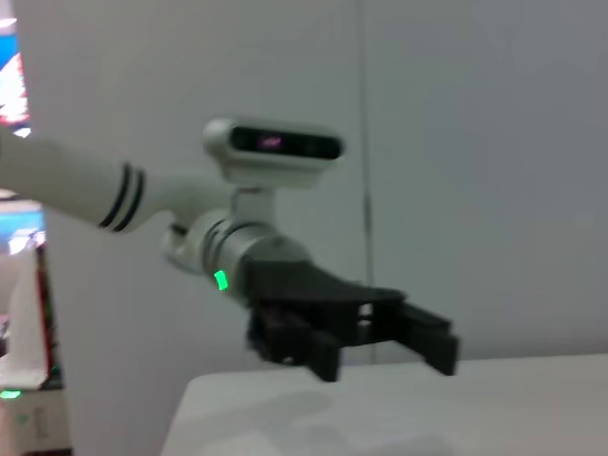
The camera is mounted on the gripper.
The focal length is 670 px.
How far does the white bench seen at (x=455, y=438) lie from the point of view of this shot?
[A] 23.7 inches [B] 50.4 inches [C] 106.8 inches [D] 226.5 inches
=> [A]
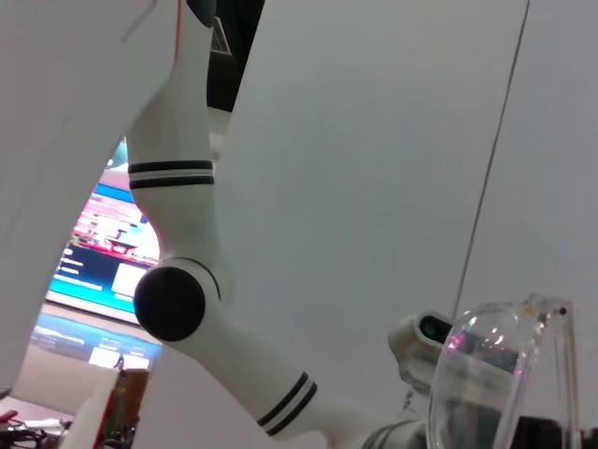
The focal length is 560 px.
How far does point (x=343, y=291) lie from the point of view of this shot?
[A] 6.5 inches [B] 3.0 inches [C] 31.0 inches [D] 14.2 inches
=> [C]
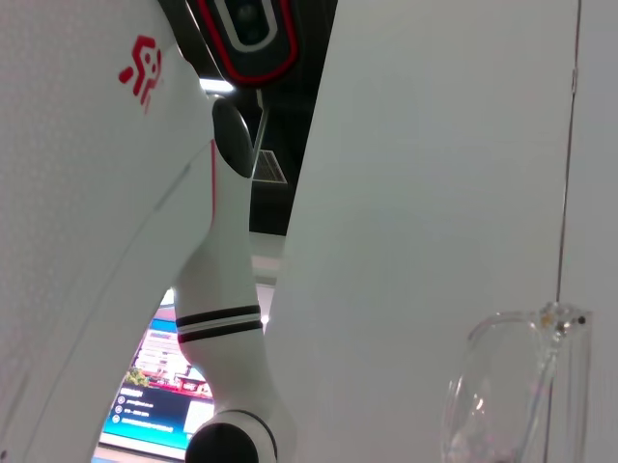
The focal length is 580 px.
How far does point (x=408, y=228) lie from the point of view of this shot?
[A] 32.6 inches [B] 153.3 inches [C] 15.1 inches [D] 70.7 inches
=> [A]
